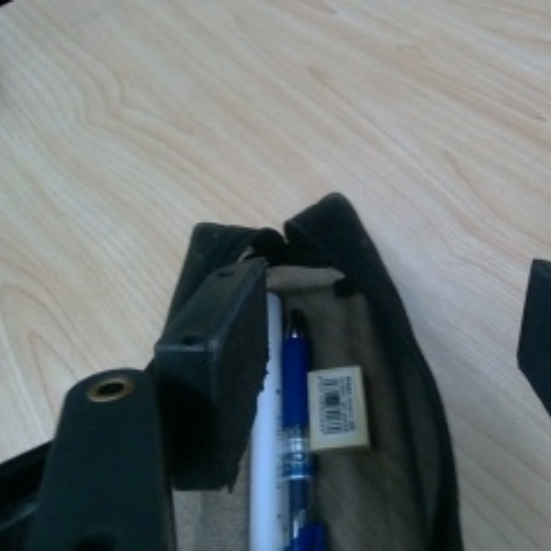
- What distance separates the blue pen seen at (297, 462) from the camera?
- The camera is 191 millimetres from the blue pen seen at (297, 462).
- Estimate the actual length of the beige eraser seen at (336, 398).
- Roughly 34 millimetres.
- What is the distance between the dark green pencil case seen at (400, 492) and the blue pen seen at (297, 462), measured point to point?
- Approximately 41 millimetres.
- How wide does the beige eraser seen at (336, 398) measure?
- Something like 22 millimetres.
